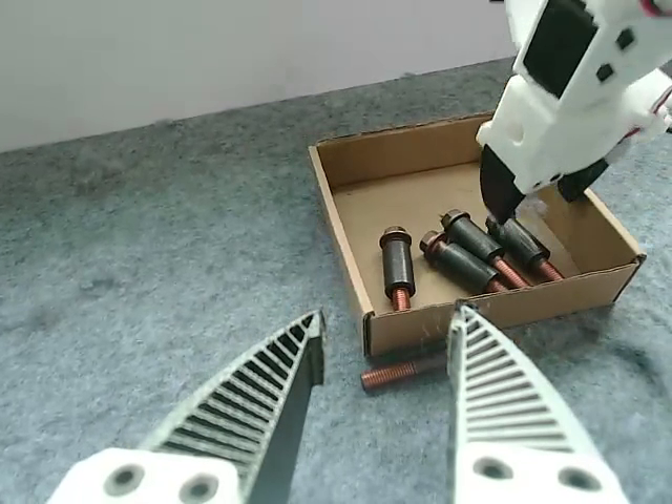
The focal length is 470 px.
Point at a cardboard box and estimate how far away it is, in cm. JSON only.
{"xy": [400, 175], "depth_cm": 36.7}
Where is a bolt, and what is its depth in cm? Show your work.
Location: (395, 240)
Edges: (384, 269), (412, 267)
Apparent span = √((412 − 384)² + (269 − 267)²) = 28 px
Real span ≈ 1.7 cm
Depth = focal length × real span / apparent span = 470 × 1.7 / 28 = 28.5 cm
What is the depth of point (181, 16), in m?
0.399
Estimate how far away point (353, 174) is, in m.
0.361
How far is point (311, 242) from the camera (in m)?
0.324
